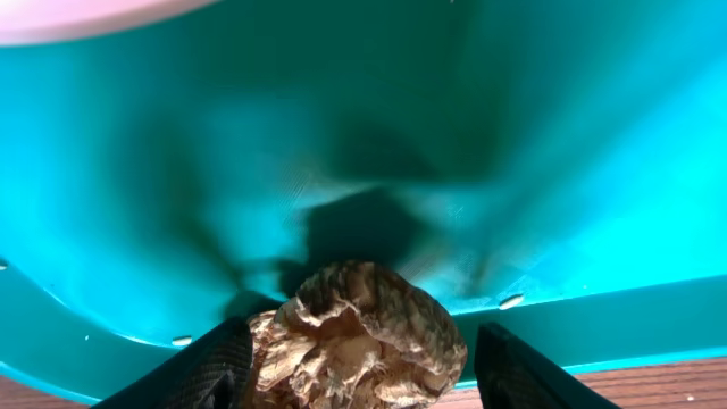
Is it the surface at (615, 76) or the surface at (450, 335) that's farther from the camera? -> Farther: the surface at (450, 335)
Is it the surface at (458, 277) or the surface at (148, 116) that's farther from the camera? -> Farther: the surface at (458, 277)
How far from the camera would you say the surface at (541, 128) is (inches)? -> Approximately 2.8 in.
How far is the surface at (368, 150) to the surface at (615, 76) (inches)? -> Straight line: 1.8 in.
